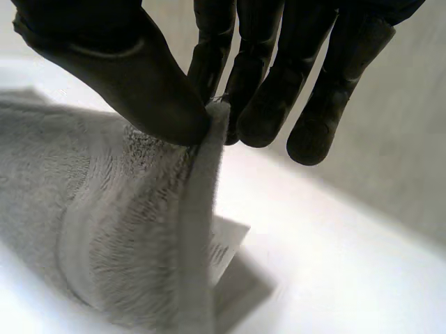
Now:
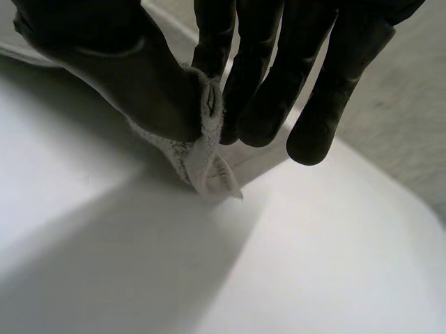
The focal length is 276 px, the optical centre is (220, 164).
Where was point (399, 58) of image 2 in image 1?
[392, 130]
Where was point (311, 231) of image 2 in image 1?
[305, 314]
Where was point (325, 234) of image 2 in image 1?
[317, 316]
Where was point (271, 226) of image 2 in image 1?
[269, 314]
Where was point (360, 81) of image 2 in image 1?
[362, 152]
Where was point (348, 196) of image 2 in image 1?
[349, 271]
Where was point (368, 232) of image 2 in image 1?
[365, 307]
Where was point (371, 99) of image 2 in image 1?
[375, 166]
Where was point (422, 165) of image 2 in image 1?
[439, 223]
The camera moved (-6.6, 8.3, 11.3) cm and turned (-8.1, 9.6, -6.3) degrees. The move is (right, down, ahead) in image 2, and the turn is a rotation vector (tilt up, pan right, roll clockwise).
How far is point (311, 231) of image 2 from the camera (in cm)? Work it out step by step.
Match in image 1: (305, 314)
Lens distortion: small
With the camera's turn undone = (305, 314) rotated by (8.1, -9.6, 6.3) degrees = (240, 268)
Disparity in x = 240 - 311 = -71 px
Pixels from centre = 240 - 220 = 20 px
Depth = (focal length * move right - pixels from centre * move ahead) / disparity = (276 * (-6.6) - 20 * 11.3) / (-71) = (-1821.6 - 226) / (-71) = -2047.6 / (-71) = 28.8 cm
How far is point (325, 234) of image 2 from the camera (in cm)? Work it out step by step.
Match in image 1: (317, 316)
Lens distortion: small
With the camera's turn undone = (317, 316) rotated by (8.1, -9.6, 6.3) degrees = (250, 270)
Disparity in x = 250 - 325 = -75 px
Pixels from centre = 250 - 220 = 30 px
Depth = (focal length * move right - pixels from centre * move ahead) / disparity = (276 * (-6.6) - 30 * 11.3) / (-75) = (-1821.6 - 339) / (-75) = -2160.6 / (-75) = 28.8 cm
